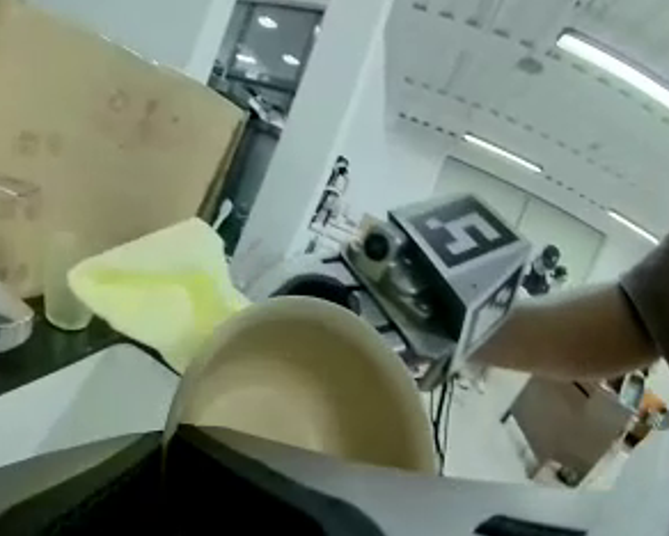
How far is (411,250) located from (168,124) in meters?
0.386

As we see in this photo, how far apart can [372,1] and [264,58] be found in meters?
3.812

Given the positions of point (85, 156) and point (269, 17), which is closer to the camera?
point (85, 156)

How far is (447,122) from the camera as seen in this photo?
578.0cm

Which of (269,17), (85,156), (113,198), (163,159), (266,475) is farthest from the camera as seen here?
(269,17)

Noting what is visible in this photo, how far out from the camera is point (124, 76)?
30.3 centimetres

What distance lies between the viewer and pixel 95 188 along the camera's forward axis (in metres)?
0.348

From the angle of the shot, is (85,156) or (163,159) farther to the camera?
(163,159)

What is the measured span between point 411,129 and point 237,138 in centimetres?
622.2

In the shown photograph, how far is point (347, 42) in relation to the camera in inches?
56.87

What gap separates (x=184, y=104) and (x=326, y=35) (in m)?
1.308

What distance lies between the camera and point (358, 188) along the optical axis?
6045 mm

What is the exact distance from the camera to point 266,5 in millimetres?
4406

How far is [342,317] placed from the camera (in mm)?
154

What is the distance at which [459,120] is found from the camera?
548.0 cm

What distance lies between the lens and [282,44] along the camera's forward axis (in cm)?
451.1

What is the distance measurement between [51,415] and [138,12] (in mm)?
962

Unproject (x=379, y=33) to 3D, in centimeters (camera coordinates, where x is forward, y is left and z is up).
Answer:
(150.1, -28.2, 105.5)

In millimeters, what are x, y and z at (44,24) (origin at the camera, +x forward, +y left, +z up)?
(180, 221, 216)

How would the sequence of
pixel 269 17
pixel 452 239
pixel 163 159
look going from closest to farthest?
pixel 452 239 → pixel 163 159 → pixel 269 17

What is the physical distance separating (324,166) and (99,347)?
1.386 meters

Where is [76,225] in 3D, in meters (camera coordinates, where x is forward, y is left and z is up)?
(0.347, 0.315, 0.053)

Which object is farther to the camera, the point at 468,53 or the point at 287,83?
the point at 287,83
